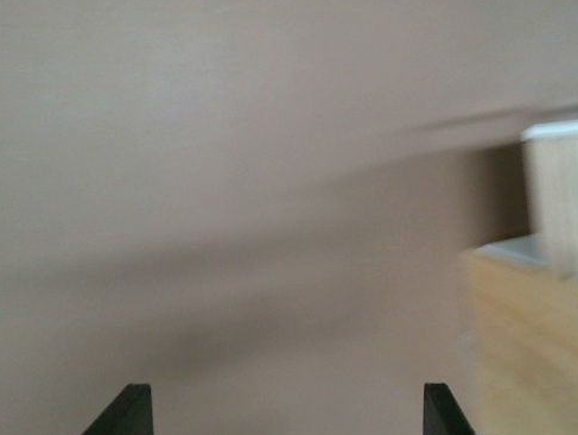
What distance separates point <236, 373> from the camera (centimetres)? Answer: About 48.7 cm
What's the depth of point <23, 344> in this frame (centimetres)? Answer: About 43.8 cm
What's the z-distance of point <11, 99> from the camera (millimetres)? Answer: About 406 mm
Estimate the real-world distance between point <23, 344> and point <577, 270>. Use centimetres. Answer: About 50.3 cm
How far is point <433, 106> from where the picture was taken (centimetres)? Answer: About 48.9 cm
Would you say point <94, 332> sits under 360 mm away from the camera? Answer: No
